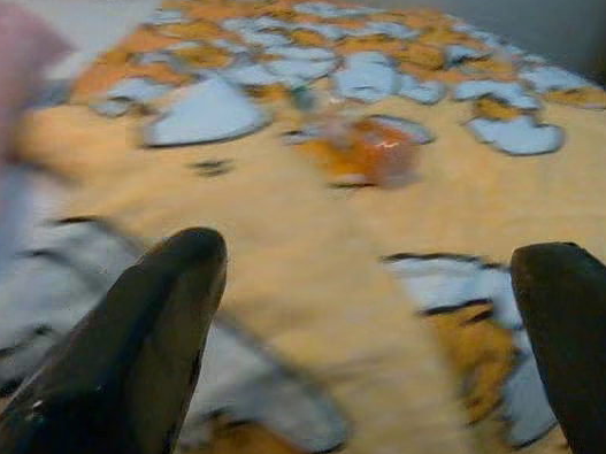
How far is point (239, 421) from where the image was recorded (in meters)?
0.272

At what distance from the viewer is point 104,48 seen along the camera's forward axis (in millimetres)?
757

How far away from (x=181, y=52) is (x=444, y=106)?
16.54 inches

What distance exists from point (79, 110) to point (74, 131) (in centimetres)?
4.0

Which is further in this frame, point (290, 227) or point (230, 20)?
point (230, 20)

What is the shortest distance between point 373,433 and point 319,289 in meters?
0.089

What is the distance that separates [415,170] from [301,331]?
0.226 metres

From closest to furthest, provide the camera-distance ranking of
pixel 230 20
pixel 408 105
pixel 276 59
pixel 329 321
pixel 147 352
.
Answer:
pixel 147 352 → pixel 329 321 → pixel 408 105 → pixel 276 59 → pixel 230 20

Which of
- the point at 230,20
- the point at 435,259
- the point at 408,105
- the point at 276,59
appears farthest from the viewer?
the point at 230,20

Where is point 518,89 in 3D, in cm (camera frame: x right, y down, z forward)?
(32.5, -20.9, 68.7)

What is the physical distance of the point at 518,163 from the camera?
47.6 centimetres

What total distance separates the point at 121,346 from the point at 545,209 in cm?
42.2

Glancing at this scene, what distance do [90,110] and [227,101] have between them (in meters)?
0.140

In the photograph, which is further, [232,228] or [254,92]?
[254,92]

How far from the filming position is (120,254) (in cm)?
28.8

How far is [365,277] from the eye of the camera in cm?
30.3

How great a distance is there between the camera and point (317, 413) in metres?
0.275

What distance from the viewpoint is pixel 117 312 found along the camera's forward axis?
0.225ft

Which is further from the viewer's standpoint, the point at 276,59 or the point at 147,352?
the point at 276,59

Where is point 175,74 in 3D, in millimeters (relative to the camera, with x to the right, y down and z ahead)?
(-171, -205, 638)

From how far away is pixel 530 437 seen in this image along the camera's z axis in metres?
0.322

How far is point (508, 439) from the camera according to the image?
12.65 inches

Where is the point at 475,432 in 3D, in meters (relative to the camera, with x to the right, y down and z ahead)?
(0.117, 0.140, 0.313)
